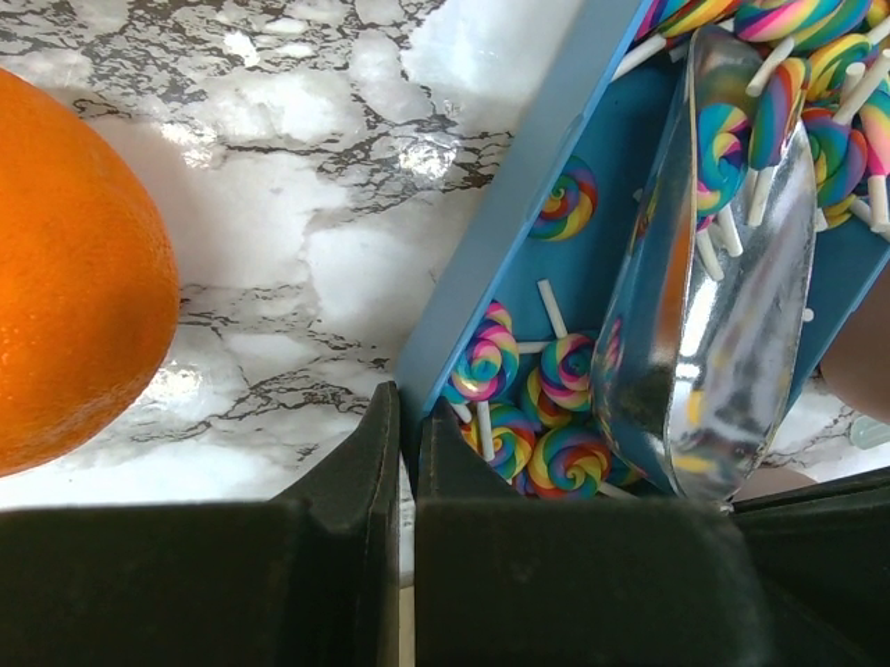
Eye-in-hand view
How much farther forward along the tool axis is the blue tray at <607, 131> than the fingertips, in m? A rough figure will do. About 0.06 m.
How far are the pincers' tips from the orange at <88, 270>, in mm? 86 mm.
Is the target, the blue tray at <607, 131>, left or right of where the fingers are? I'm going with right.
